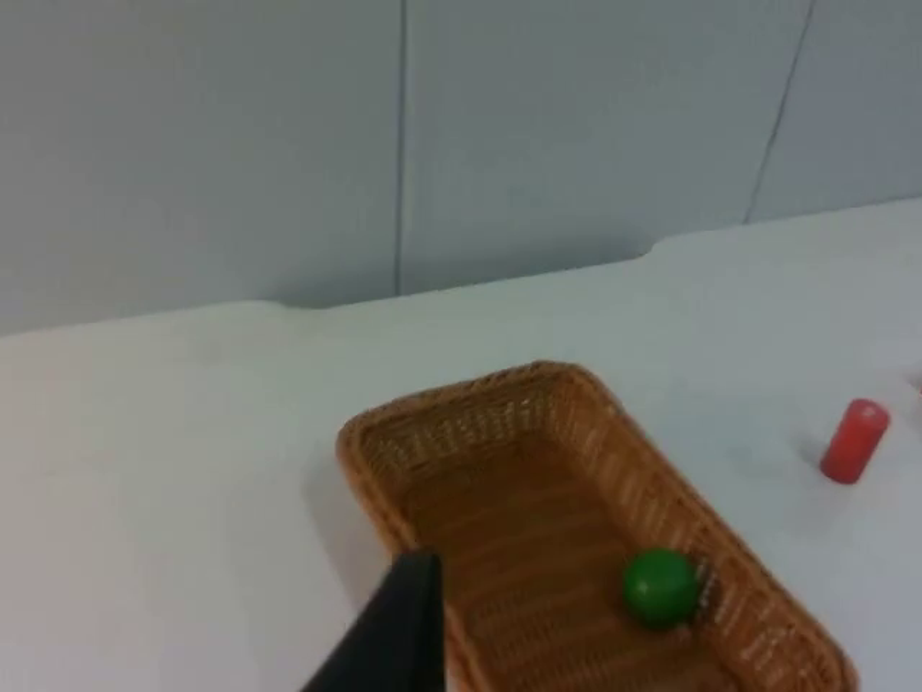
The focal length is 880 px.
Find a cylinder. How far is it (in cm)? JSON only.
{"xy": [853, 438], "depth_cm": 64.0}
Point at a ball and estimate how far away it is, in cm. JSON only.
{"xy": [661, 587], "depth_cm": 51.0}
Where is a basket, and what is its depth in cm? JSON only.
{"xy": [474, 391], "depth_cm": 61.8}
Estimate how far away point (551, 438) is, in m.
0.652
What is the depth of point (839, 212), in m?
1.037
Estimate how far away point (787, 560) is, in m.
0.594
